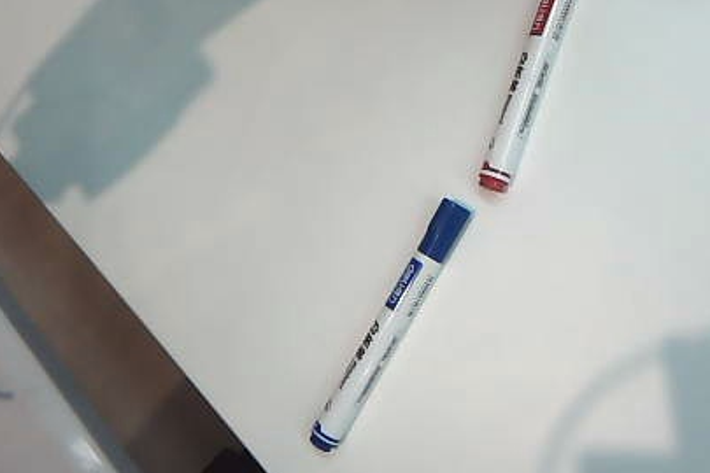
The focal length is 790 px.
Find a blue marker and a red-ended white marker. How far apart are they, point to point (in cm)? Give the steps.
Blue marker: pixel (446, 228), depth ≈ 40.4 cm
Red-ended white marker: pixel (535, 65), depth ≈ 40.4 cm
Offset across the image ≈ 9.4 cm
Depth offset = 40.4 − 40.4 = 0.0 cm
Distance = √(offset across the image² + depth offset²) = √(9.4² + 0.0²) = 9.4 cm
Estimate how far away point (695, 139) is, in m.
0.383
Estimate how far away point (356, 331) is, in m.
0.425
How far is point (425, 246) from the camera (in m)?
0.408
